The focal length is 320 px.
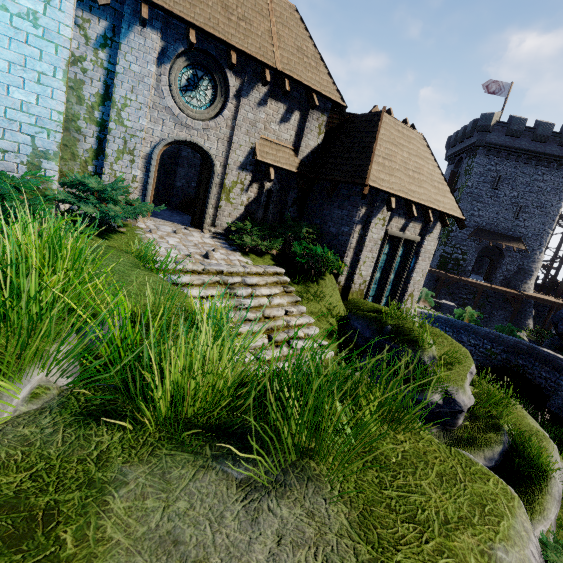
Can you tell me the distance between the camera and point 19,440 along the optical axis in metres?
1.72

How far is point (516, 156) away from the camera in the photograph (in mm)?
34349

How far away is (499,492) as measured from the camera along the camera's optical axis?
2.15 meters

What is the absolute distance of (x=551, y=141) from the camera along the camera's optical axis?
33.2 m

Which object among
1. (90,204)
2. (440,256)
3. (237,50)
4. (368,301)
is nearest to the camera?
(90,204)

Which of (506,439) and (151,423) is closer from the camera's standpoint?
(151,423)

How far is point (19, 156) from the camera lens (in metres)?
5.83

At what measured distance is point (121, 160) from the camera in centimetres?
919

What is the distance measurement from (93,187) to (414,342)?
9042 millimetres

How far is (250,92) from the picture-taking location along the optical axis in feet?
35.0

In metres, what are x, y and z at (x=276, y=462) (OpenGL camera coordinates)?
(-0.03, -1.04, -1.89)

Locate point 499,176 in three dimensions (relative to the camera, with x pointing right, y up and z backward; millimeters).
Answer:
(23362, 11414, -34910)

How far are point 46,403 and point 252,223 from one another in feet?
32.9

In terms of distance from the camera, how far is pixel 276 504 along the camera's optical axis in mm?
1721

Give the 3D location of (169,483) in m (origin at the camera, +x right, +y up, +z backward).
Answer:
(-0.58, -1.03, -1.67)

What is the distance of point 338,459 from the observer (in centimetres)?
208

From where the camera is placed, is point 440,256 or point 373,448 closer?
point 373,448

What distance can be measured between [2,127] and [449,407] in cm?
1109

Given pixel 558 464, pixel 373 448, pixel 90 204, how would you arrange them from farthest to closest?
1. pixel 558 464
2. pixel 90 204
3. pixel 373 448

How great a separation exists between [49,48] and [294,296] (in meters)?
7.87

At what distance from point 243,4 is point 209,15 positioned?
192 centimetres

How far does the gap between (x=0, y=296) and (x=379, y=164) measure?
38.2 ft

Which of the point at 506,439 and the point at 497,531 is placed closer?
the point at 497,531
